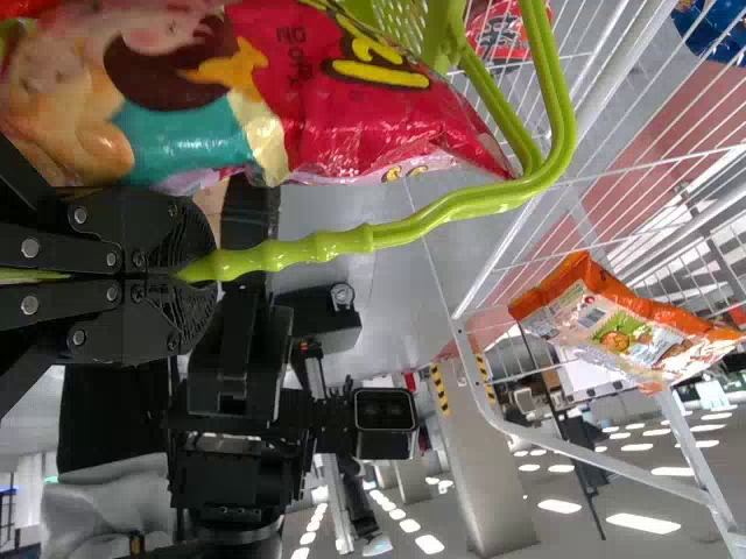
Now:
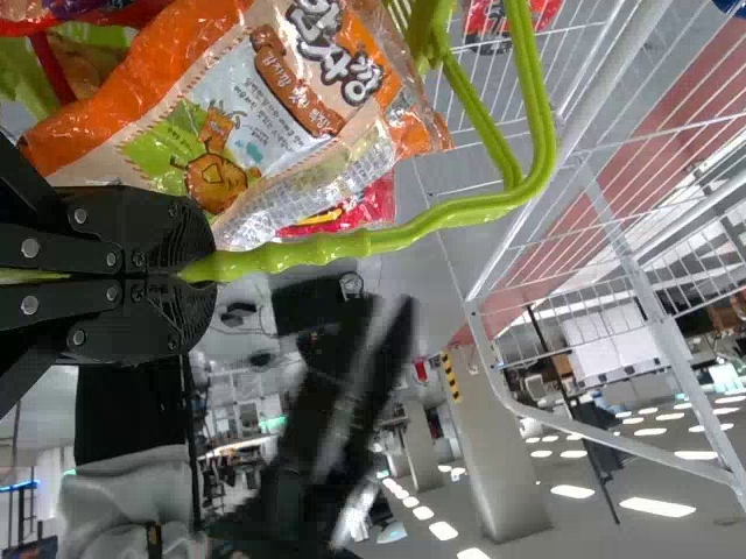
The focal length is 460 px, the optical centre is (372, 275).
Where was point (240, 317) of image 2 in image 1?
hidden
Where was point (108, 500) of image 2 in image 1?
[92, 508]
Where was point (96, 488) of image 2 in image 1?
[79, 496]
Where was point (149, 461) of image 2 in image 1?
[134, 469]
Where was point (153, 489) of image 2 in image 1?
[137, 498]
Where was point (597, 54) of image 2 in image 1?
[584, 82]
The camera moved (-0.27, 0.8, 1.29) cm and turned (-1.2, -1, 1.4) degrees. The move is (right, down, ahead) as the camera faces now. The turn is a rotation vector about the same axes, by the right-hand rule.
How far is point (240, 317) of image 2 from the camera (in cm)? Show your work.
In image 1: hidden, so can't triangulate
Depth by eye ≈ 296.7 cm
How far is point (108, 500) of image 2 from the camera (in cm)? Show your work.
In image 1: (92, 508)
Lens distortion: small
Corrected for the turn = (92, 508) rotated by (1.2, 1, -1.4) degrees = (111, 500)
Disparity in x = 111 − 108 = 3 px, too small to triangulate
Depth by eye ≈ 128.0 cm
